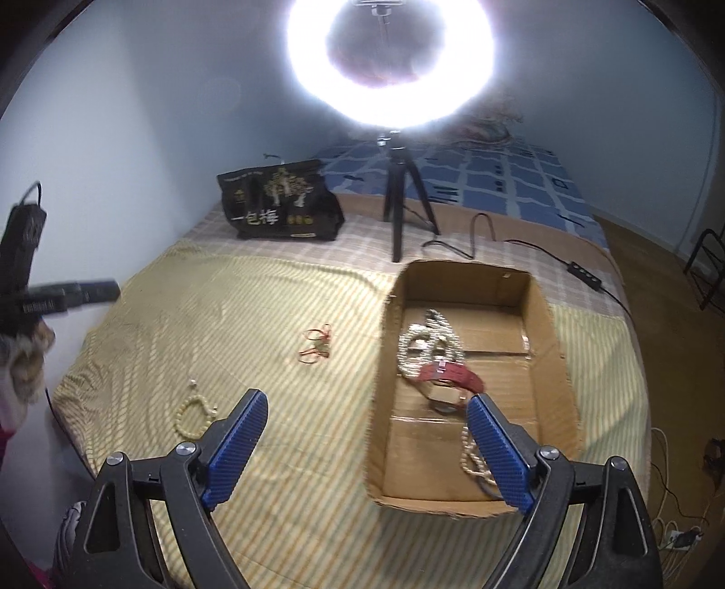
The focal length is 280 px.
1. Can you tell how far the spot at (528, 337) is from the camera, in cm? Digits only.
29.6
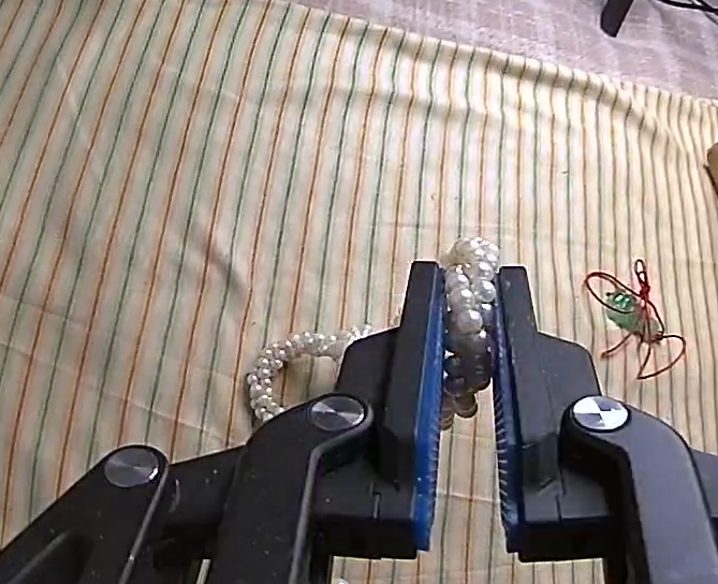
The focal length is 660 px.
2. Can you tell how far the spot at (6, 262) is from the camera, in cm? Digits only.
22.3
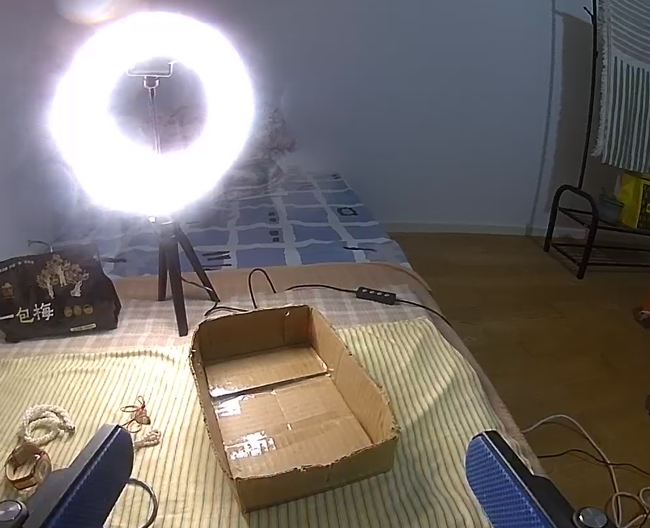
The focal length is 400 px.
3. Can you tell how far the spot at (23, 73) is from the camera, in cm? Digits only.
82.7
